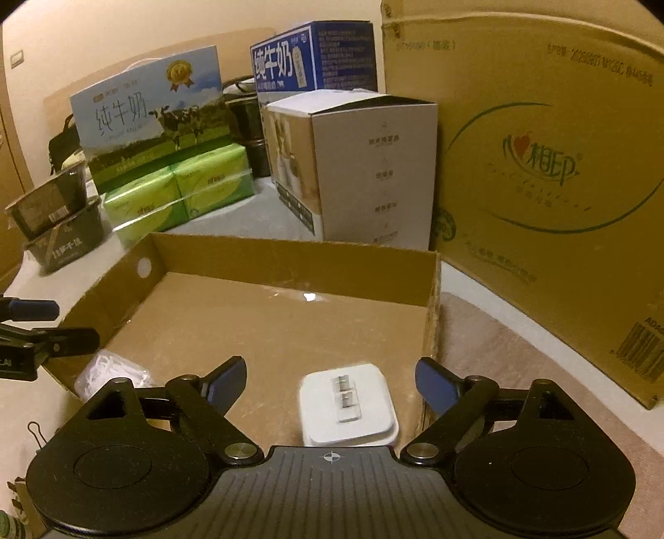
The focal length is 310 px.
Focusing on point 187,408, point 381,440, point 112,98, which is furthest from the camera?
point 112,98

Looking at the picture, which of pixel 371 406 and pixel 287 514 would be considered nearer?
pixel 287 514

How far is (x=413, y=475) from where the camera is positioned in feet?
0.165

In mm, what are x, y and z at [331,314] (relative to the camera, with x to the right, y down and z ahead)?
(0, 26, 294)

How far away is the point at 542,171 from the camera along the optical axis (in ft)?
0.630

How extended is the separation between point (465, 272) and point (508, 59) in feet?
0.754

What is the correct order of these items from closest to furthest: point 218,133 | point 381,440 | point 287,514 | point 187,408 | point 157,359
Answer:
point 287,514, point 187,408, point 381,440, point 157,359, point 218,133

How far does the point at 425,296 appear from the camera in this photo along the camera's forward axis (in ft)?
0.918

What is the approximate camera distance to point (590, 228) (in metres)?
0.174

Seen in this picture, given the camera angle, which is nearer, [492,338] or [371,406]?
[371,406]

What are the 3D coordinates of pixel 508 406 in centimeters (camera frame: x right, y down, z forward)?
(5.4, 3.6, 7.9)

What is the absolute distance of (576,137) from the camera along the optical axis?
15.2 centimetres

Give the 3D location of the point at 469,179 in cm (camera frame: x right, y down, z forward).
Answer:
(13.2, -10.3, 26.3)

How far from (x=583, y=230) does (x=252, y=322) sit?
1.005 feet

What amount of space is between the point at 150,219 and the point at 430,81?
45.2cm

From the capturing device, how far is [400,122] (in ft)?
0.780

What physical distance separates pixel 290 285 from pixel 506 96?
0.273 metres

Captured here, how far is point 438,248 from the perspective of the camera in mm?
348

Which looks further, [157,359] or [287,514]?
[157,359]

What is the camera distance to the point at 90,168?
1.268ft

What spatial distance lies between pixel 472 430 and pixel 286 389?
7.38 inches

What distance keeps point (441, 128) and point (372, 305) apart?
18.9 cm

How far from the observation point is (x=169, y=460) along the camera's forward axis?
0.161ft
